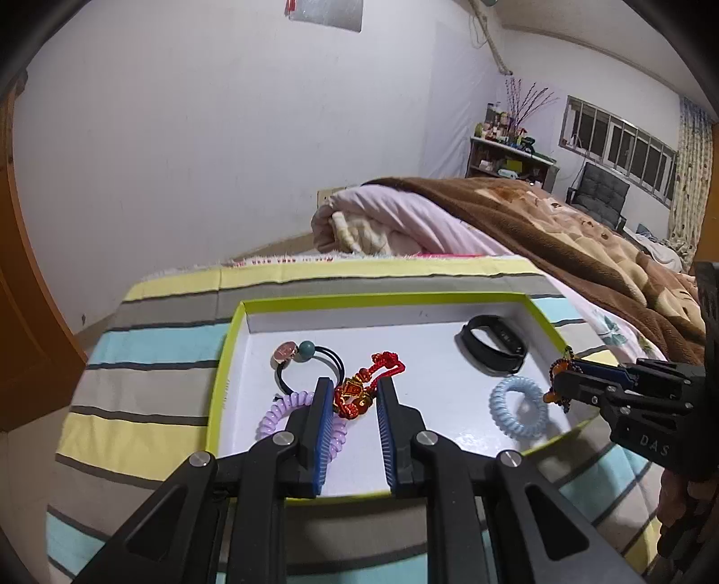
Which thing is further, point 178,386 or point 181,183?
point 181,183

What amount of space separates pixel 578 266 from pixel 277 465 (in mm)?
717

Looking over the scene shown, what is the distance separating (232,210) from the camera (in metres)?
1.03

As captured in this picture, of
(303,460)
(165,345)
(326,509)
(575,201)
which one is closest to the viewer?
(303,460)

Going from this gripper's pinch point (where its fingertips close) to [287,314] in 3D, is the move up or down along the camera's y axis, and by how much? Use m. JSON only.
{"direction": "up", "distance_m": 0.035}

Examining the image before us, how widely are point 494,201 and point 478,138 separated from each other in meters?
1.82

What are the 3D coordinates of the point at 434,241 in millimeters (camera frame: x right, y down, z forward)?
(149, -140, 503)

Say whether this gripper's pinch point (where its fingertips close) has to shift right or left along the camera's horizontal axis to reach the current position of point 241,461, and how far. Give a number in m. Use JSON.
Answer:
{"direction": "left", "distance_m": 0.036}

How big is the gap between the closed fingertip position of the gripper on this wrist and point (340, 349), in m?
0.10

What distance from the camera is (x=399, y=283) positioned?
30.5 centimetres

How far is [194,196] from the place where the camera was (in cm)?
88.4

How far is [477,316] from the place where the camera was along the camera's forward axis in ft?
0.85

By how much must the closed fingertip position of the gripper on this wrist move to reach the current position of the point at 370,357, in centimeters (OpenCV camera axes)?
(1.1, 0.0, 9.0)

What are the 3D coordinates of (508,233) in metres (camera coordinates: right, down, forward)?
(0.347, -0.185, 0.546)

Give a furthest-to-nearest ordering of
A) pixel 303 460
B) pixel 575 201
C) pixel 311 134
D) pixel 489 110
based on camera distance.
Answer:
pixel 489 110
pixel 575 201
pixel 311 134
pixel 303 460

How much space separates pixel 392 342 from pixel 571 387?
15.1 cm

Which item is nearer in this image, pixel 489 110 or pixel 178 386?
pixel 178 386

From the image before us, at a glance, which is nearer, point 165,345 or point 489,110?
point 165,345

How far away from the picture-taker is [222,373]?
161 mm

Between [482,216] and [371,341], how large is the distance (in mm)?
486

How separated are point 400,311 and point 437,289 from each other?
0.265 ft

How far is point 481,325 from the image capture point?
0.25 meters

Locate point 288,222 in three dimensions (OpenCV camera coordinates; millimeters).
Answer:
(-330, -446, 1262)

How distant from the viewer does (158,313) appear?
239 millimetres

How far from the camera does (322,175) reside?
1.23 m

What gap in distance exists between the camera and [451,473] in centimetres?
6.3

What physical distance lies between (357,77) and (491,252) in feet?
3.92
